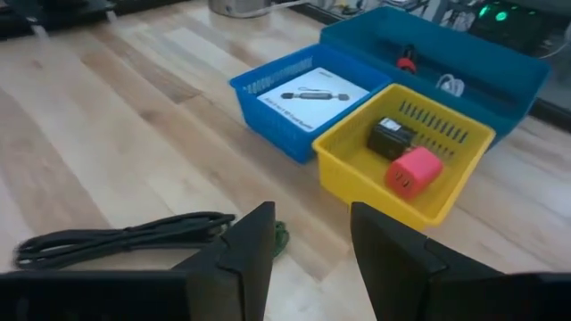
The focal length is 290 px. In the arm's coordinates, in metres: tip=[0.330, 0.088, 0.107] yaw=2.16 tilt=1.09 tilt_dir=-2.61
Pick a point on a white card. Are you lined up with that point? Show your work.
White card: at (306, 92)
Going straight down, the gripper lands at: (281, 310)
Error right in the image ≈ 0.023 m
Error up in the image ≈ 0.225 m
Image right, in the arm's axes = (cos(yaw), sin(yaw)) = (cos(2.16), sin(2.16)) = (-0.556, 0.831)
Image up, in the arm's axes = (-sin(yaw), cos(yaw)) = (-0.831, -0.556)
Move = error right · image right + error up · image up = 0.023 · (-0.556, 0.831) + 0.225 · (-0.831, -0.556) = (-0.200, -0.106) m
Goal = tip + move = (0.330, 0.088) + (-0.200, -0.106) = (0.130, -0.018) m
Length of the move = √((-0.200)² + (-0.106)²) = 0.226 m
Lined up (within 0.02 m)? 0.226 ≥ 0.02, so no
